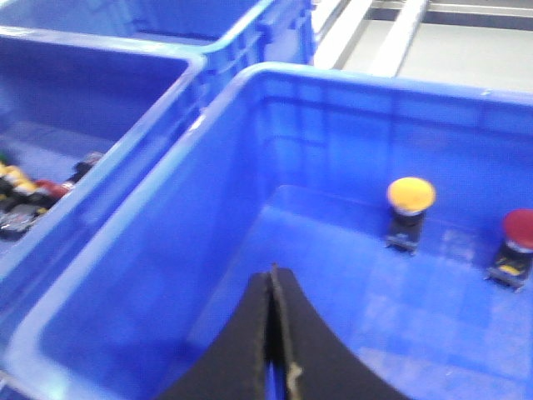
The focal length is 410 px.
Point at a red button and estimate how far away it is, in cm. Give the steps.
Location: (519, 220)
Edges: (518, 209), (518, 244)
Apparent size = 244 − 209 = 35 px
True size ≈ 3.0 cm
Distance = focal length × true size ÷ apparent size = 410 × 3.0 ÷ 35 = 35.1 cm
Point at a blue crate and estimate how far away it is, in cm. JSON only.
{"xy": [289, 162], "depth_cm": 47.1}
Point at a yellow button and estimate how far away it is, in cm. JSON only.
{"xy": [410, 193], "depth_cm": 36.9}
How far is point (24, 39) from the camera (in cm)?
52.0
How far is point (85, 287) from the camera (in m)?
0.256
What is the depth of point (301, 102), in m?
0.402
